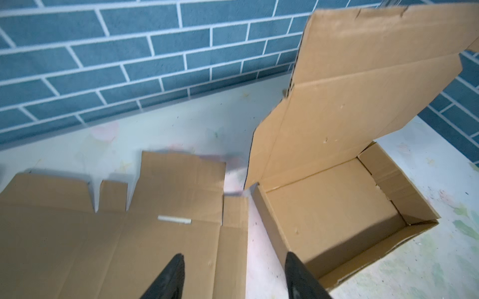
[request] Along the gripper's pointing direction, how far is the fingertip plane from the box @ 341,207? Answer in a sentence.
[reply] Depth-wise, along the approach, the box @ 341,207 lies in front of the fingers by 0.201 metres.
[request] Does the box @ 341,207 lie left or right of the jaws? Answer in a sentence.
[reply] To grasp the box @ 341,207, the jaws have to slide right.
